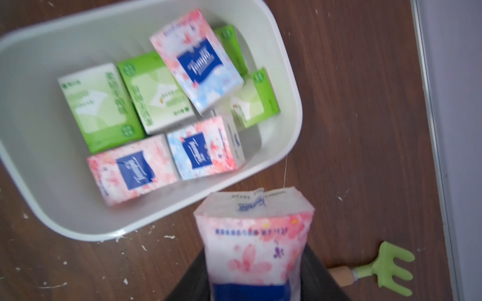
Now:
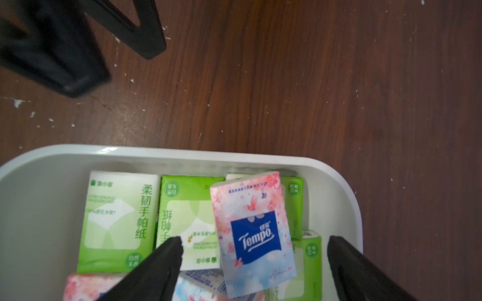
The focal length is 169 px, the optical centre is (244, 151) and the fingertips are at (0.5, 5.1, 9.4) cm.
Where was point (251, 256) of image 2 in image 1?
[202, 76]
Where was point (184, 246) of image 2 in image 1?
[160, 107]
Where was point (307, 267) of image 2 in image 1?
[260, 90]
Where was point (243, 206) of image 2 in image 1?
[180, 41]
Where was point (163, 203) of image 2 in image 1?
[127, 83]
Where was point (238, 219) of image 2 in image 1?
[180, 52]
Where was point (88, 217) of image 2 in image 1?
[76, 112]
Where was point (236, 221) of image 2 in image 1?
[180, 55]
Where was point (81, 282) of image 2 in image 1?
[99, 158]
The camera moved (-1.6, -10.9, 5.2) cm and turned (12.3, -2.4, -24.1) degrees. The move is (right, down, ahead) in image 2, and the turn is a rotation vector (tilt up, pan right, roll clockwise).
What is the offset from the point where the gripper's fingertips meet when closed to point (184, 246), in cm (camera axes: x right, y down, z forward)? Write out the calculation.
In image 1: (160, 107)
Lens distortion: small
Without the rotation = (160, 107) rotated by (-12.3, 2.4, 24.1) degrees = (189, 117)
Parallax in y = 117 − 246 = -129 px
Pixels from centre = 117 − 151 = -34 px
Depth = (focal length × move down − pixels from centre × move ahead) / parallax = (169 × (-10.9) − (-34) × 5.2) / (-129) = (-1842.1 − (-176.8)) / (-129) = -1665.3 / (-129) = 12.9 cm
Right of the camera ≈ -4.6 cm
Down from the camera ≈ 6.8 cm
From the fingertips = (right, down, depth) − fingertips = (-4.6, 6.8, 12.9) − (0.5, 5.1, 9.4) = (-5.1, 1.7, 3.5) cm
Would the fingertips close on that exact spot? no
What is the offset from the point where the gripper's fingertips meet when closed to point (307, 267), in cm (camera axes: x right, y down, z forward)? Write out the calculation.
In image 1: (260, 90)
Lens distortion: small, but non-square pixels can throw off triangulation
Depth by eye ≈ 15.0 cm
Right of the camera ≈ 5.6 cm
Down from the camera ≈ 9.6 cm
From the fingertips = (right, down, depth) − fingertips = (5.6, 9.6, 15.0) − (0.5, 5.1, 9.4) = (5.1, 4.5, 5.6) cm
Would the fingertips close on that exact spot? no
